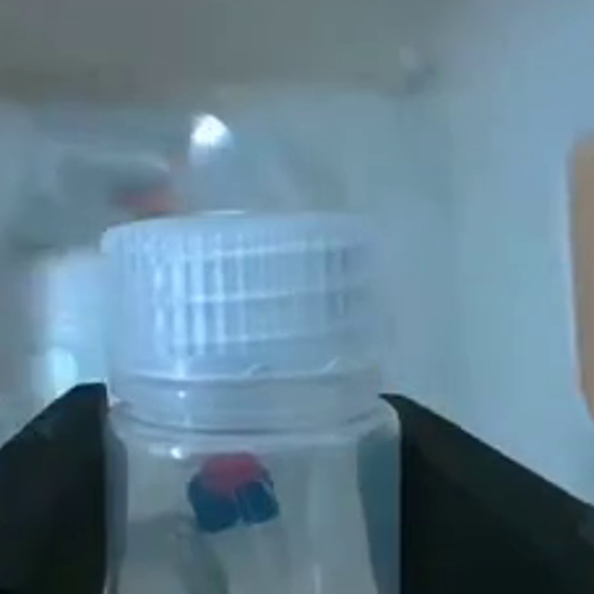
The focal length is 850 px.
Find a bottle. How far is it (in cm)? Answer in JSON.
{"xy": [254, 444], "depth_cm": 8.3}
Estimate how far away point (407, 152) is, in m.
0.228
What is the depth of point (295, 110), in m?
0.231
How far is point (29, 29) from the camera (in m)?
0.209
